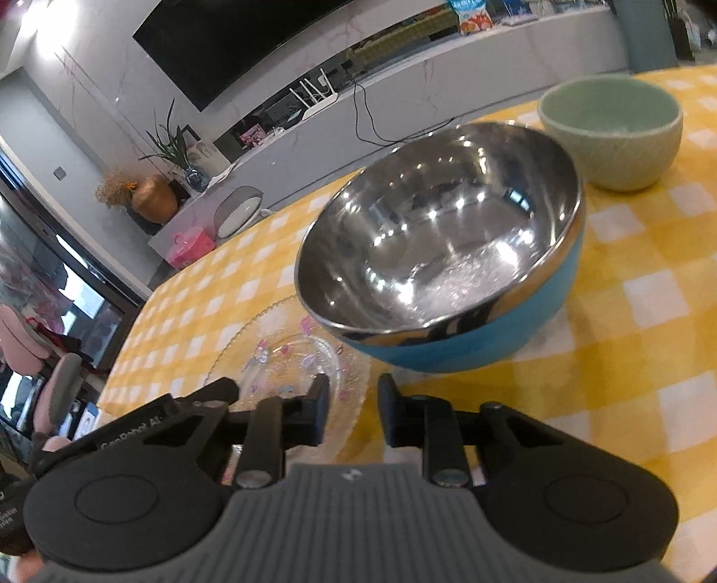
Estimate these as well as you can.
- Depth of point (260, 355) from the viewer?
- 242 mm, roughly.
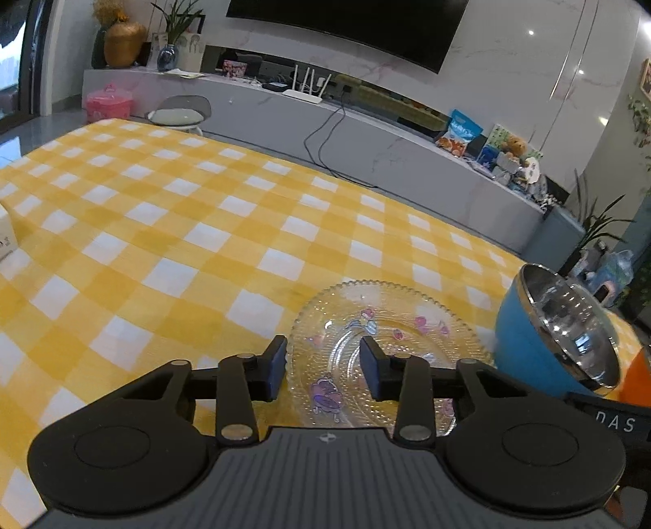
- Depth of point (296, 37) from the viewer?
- 1271 mm, roughly.
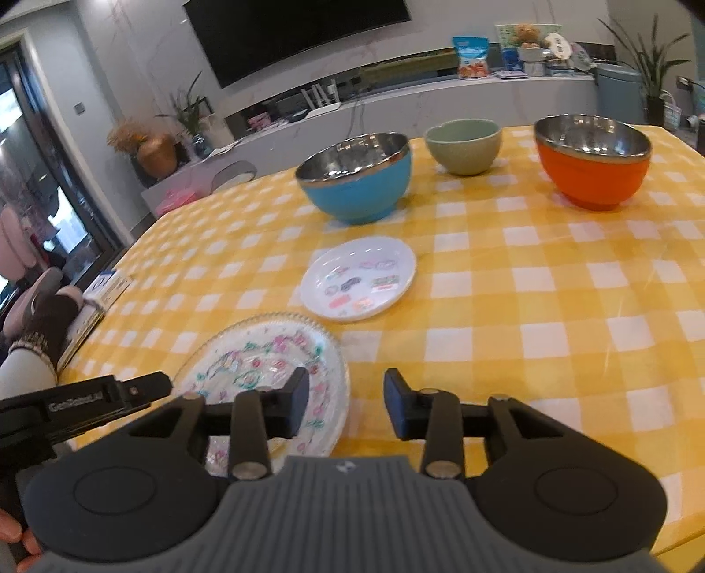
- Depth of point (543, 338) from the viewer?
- 176 mm, roughly.
